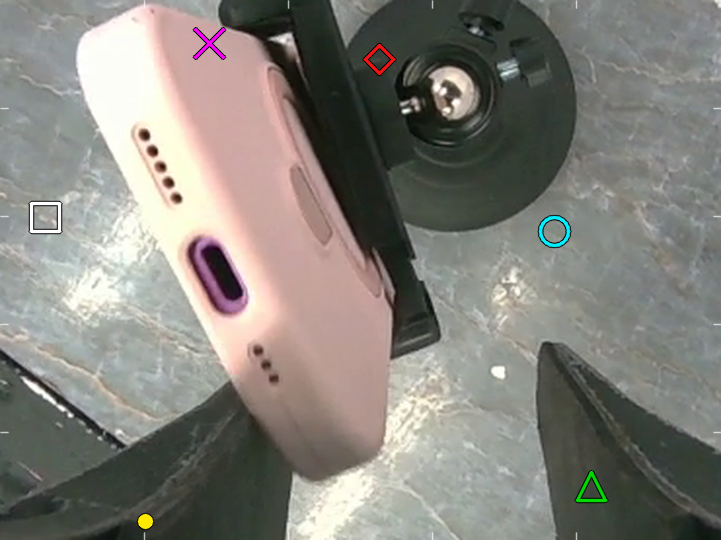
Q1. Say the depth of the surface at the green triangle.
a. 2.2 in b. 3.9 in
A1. b

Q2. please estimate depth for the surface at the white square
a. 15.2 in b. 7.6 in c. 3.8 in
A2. a

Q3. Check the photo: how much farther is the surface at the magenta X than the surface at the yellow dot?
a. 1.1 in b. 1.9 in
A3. b

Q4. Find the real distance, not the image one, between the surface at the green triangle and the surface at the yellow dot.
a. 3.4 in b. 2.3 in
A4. b

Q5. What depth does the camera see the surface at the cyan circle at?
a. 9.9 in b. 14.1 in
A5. b

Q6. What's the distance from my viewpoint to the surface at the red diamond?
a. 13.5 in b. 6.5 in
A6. a

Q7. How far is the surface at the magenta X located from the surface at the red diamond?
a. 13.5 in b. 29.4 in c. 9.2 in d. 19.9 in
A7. c

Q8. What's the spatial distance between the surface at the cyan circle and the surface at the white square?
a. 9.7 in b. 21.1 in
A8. a

